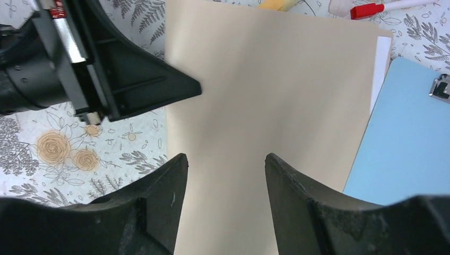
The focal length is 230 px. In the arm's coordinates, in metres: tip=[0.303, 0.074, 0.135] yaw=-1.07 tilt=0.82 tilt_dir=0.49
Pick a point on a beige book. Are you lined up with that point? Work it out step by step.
Beige book: pixel (310, 100)
Going straight down, the gripper lands at: (225, 139)
Offset right in the image ~ 0.099 m
Offset up in the image ~ 0.046 m
Image right, in the arm's axes = (cos(yaw), sin(yaw)) = (cos(-1.07), sin(-1.07)) = (0.480, -0.877)
Image up, in the arm's axes = (-sin(yaw), cos(yaw)) = (0.877, 0.480)
Move = offset right * image right + offset up * image up = 0.099 * (0.480, -0.877) + 0.046 * (0.877, 0.480) = (0.088, -0.065) m
Target = tip + move = (0.303, 0.074) + (0.088, -0.065) = (0.391, 0.009) m
Length of the move = sqrt(0.088**2 + (-0.065)**2) = 0.109 m
Lined up (within 0.02 m)? 0.109 >= 0.02, so no
